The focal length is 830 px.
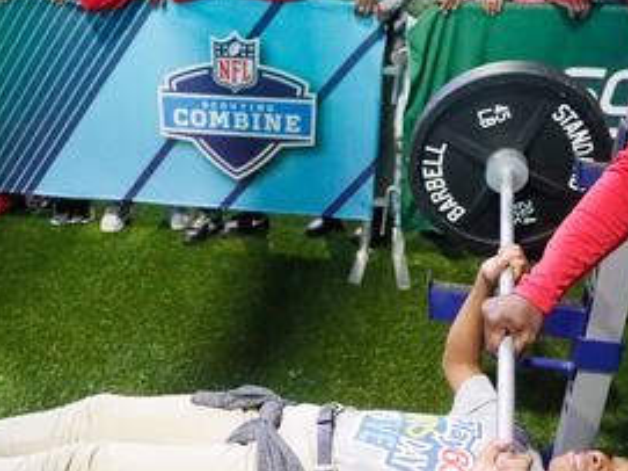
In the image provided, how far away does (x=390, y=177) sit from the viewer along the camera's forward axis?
4.02m

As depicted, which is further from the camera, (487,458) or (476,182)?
(476,182)

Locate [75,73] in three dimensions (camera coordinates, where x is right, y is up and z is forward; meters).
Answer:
(-1.13, 0.76, 3.98)

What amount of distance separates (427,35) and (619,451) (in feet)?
6.44

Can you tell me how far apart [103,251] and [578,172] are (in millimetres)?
2596

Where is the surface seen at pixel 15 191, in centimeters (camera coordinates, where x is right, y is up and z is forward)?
(-153, 22, 424)

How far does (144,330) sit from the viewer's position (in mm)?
3303

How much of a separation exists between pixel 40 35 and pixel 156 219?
1.05 m

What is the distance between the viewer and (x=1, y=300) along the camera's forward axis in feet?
11.6

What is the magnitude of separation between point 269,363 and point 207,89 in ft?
4.63

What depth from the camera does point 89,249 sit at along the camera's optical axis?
13.2 feet

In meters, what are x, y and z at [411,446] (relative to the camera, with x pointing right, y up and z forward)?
(0.20, -0.43, 1.68)

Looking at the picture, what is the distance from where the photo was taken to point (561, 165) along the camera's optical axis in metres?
2.18

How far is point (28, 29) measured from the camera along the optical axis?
13.1 feet

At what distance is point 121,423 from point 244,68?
2.21 m

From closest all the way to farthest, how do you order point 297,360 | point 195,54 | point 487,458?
point 487,458, point 297,360, point 195,54

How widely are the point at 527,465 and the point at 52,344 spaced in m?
2.44

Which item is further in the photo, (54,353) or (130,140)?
(130,140)

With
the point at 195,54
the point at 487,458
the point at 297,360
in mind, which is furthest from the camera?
the point at 195,54

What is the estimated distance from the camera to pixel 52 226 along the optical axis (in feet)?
14.1

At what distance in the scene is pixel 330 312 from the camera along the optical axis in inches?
137

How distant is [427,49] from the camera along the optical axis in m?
3.77

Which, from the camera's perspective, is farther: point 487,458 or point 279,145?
point 279,145
